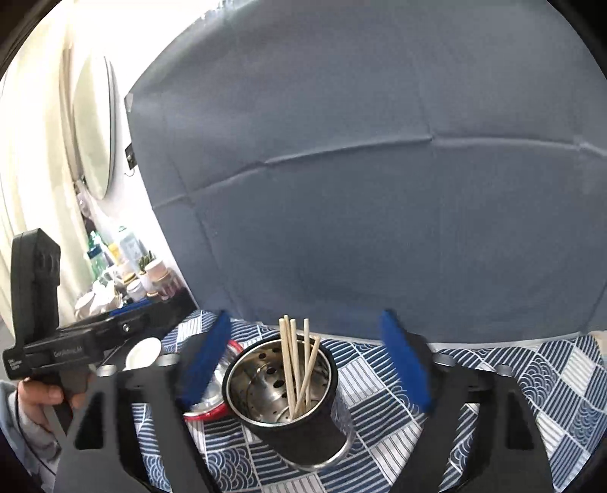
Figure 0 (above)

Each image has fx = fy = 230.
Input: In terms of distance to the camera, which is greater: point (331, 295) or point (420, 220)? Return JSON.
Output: {"estimate": "point (331, 295)"}
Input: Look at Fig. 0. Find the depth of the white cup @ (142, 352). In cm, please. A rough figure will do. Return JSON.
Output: {"estimate_cm": 37}
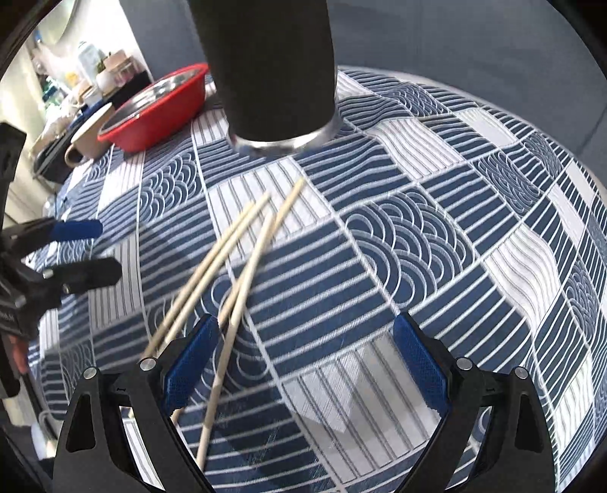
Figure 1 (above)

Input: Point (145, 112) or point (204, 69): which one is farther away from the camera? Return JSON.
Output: {"estimate": "point (204, 69)"}
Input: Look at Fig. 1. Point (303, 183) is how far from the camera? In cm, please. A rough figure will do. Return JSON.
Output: {"estimate_cm": 17}
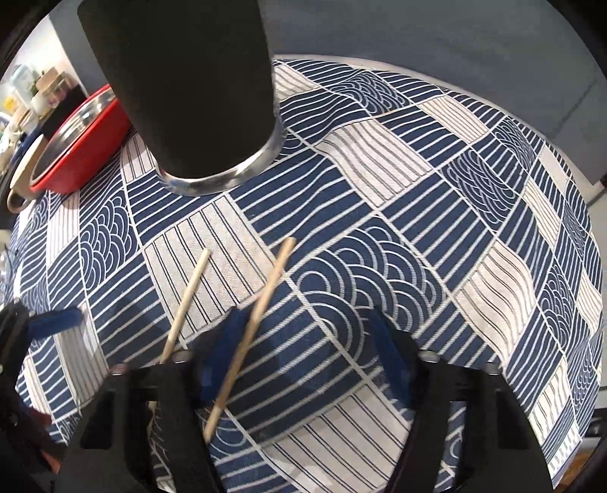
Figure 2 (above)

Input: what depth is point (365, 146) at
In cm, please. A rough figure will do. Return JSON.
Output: {"estimate_cm": 17}
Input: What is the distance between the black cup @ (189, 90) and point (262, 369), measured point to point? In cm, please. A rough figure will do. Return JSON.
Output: {"estimate_cm": 15}
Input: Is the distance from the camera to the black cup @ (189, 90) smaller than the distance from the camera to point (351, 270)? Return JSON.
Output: {"estimate": true}
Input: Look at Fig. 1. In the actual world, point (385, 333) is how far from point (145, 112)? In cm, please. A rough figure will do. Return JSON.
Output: {"estimate_cm": 29}
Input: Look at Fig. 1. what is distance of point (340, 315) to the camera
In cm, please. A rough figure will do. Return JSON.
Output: {"estimate_cm": 12}
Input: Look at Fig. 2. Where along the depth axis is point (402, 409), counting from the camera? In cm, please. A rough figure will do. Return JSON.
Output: {"estimate_cm": 10}
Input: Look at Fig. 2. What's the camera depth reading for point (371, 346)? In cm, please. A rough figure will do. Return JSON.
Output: {"estimate_cm": 12}
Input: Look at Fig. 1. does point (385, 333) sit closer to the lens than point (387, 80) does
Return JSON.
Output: {"estimate": true}
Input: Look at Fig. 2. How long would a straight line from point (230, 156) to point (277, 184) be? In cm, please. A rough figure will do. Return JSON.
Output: {"estimate_cm": 4}
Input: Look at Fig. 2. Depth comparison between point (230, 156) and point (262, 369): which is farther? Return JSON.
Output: {"estimate": "point (230, 156)"}
